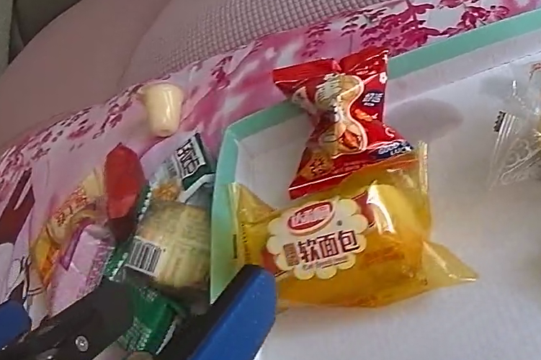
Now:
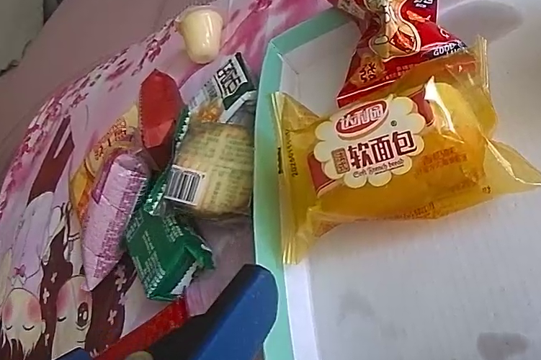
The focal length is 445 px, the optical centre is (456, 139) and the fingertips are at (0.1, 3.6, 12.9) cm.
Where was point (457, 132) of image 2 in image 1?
[396, 233]
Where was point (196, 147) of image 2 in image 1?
[157, 222]
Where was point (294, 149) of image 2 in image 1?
[249, 239]
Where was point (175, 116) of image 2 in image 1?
[138, 190]
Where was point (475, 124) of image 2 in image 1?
[413, 225]
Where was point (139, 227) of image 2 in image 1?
[104, 293]
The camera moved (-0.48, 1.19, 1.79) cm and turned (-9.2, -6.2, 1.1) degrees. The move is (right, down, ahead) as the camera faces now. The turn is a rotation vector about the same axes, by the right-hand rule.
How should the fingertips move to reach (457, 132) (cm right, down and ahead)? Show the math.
Same point in image 1: (396, 233)
Lens distortion: too large to triangulate
Depth ≈ 16.0 cm
Right of the camera = (x - centre x) × depth / focal length = (457 - 456) × 16.0 / 445 = 0.0 cm
Down from the camera = (y - centre y) × depth / focal length = (132 - 139) × 16.0 / 445 = -0.3 cm
From the fingertips = (right, down, depth) - fingertips = (0.0, -0.3, 16.0) - (0.1, 3.6, 12.9) = (-0.1, -3.9, 3.1) cm
Between the fingers? no
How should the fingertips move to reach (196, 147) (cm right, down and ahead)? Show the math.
Same point in image 1: (157, 222)
Lens distortion: too large to triangulate
Depth ≈ 20.5 cm
Right of the camera ≈ -13.7 cm
Down from the camera ≈ 0.4 cm
From the fingertips = (right, down, depth) - fingertips = (-13.7, 0.4, 20.5) - (0.1, 3.6, 12.9) = (-13.8, -3.2, 7.6) cm
Between the fingers? no
